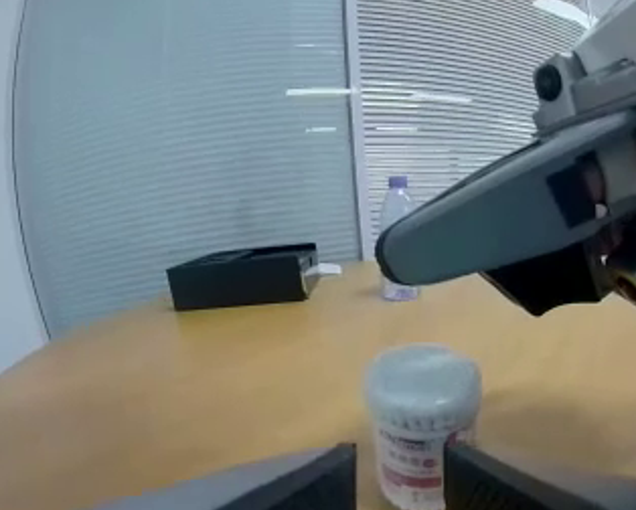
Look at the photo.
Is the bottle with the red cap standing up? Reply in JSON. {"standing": true, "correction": "The bottle's cap is purple, not red."}
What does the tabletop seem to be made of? It looks like wood or a wood-effect laminate.
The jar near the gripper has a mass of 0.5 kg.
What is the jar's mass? 0.5 kg
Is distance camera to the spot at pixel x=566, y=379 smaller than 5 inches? nope
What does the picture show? A white-lidded jar sits between dark gripper fingers on a table, with a black box and a bottle behind it and part of a grey robot arm at the right.
